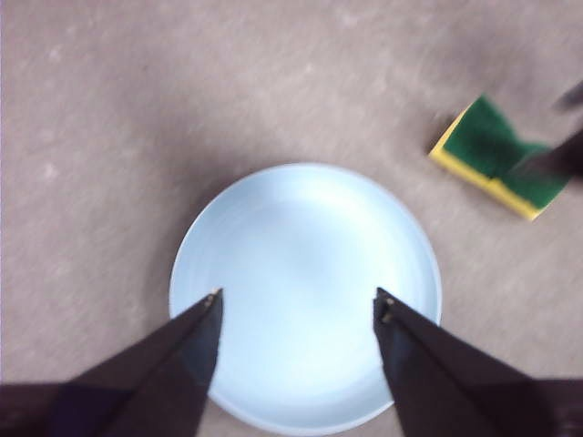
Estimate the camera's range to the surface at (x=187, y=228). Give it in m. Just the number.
0.351
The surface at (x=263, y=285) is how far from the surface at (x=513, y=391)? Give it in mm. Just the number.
277
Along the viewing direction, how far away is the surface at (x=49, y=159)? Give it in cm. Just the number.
36.8
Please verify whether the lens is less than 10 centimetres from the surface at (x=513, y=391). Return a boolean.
True
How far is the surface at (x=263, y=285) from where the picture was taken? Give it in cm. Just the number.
33.0
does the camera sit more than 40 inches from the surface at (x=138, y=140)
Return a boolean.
False
